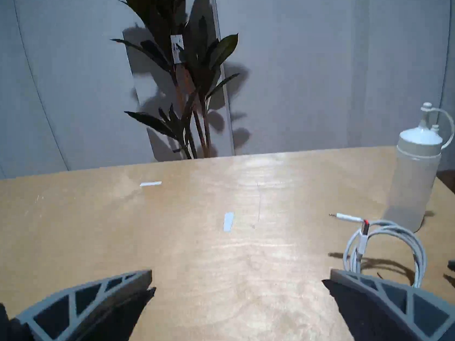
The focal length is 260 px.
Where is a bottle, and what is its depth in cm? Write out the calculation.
Position in the image: (418, 149)
Edge pixels: (396, 158), (436, 172)
Size in pixels = sqrt((436 - 396)**2 + (172 - 158)**2) = 42 px
True size ~ 4.8 cm
Depth = focal length * true size / size in pixels = 260 * 4.8 / 42 = 29.7 cm
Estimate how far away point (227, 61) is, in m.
1.556
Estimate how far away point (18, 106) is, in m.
1.462
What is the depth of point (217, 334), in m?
0.247
